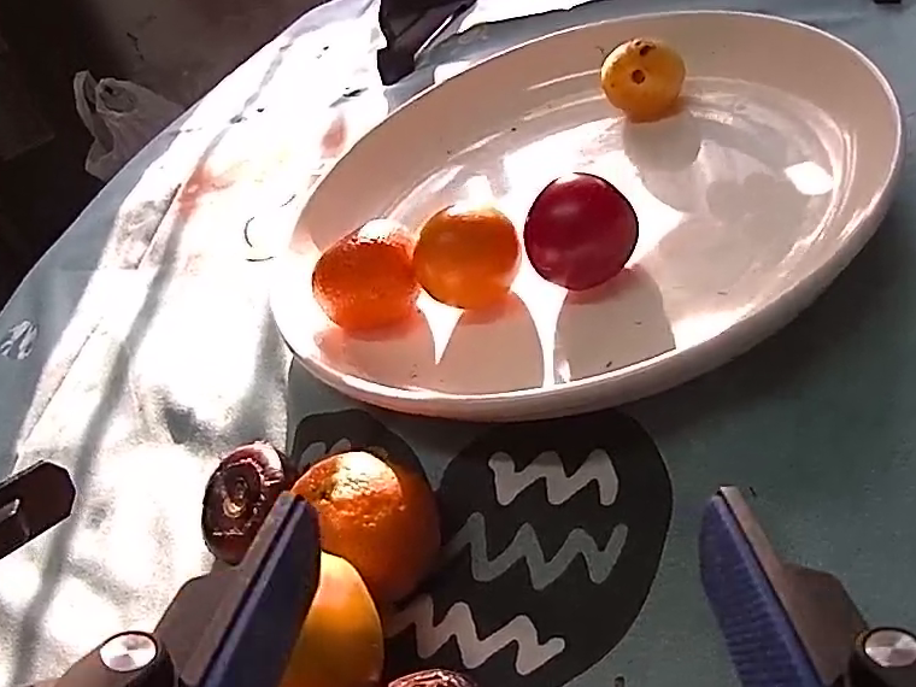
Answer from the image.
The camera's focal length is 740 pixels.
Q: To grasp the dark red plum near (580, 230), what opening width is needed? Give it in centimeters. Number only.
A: 3.7
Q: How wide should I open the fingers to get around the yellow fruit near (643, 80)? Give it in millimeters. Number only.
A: 39
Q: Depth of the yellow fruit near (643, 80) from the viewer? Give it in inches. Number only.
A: 12.6
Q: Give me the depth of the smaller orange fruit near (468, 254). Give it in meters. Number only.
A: 0.253
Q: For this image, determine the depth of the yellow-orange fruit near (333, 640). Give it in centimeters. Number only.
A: 15.6
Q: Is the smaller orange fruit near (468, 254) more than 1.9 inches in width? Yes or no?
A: No
